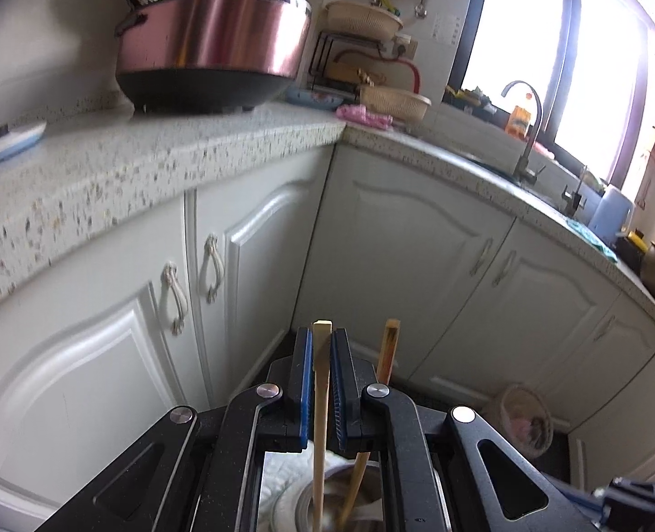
sensor-to-pink rice cooker @ (x=210, y=57) distance: 27.0 cm
farther item, the surface at (x=282, y=130) vs the brown chopstick @ (x=389, y=351): the surface at (x=282, y=130)
the steel utensil cup @ (x=287, y=510) distance from viewpoint: 15.1 cm
nearest to cam (the speckled counter @ (x=97, y=174)|the surface at (x=383, y=118)): the speckled counter @ (x=97, y=174)
further back: the surface at (x=483, y=74) or the surface at (x=161, y=383): the surface at (x=483, y=74)
more distant of the surface at (x=113, y=310) / the surface at (x=382, y=89): the surface at (x=382, y=89)
estimated depth of the surface at (x=310, y=59): 80.9 cm
